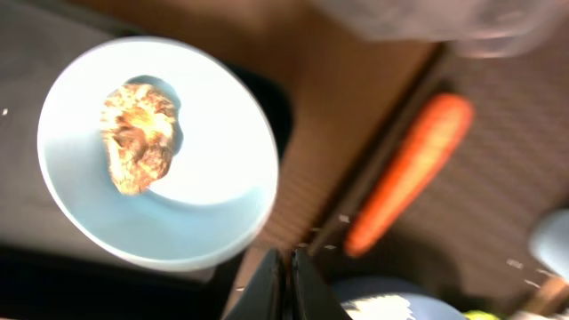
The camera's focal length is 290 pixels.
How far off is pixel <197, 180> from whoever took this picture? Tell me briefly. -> The picture puts pixel <197, 180> at a depth of 19.1 centimetres.
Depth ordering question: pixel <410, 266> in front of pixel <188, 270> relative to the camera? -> No
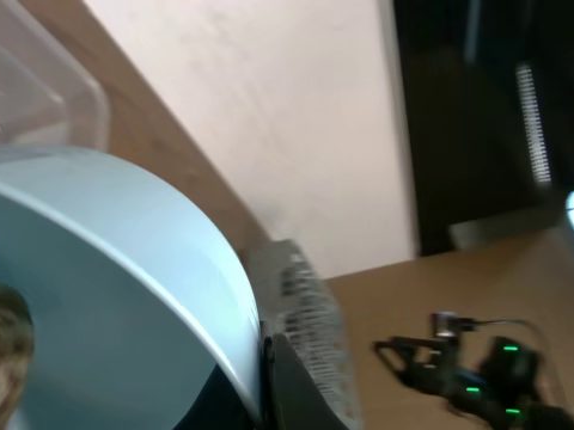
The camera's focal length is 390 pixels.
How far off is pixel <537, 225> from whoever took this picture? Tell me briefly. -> The picture puts pixel <537, 225> at a depth of 121.1 centimetres.
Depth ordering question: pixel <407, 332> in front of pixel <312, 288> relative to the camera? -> No
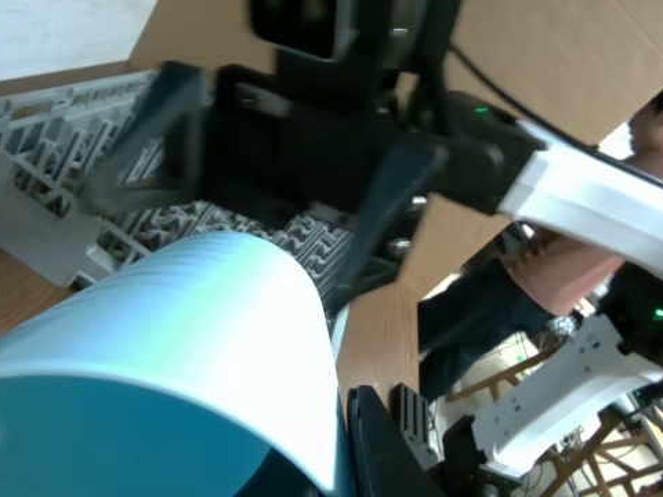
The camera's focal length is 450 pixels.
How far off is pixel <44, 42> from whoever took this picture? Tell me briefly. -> The picture puts pixel <44, 42> at a depth of 66.0 centimetres.
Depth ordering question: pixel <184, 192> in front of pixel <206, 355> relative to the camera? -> No
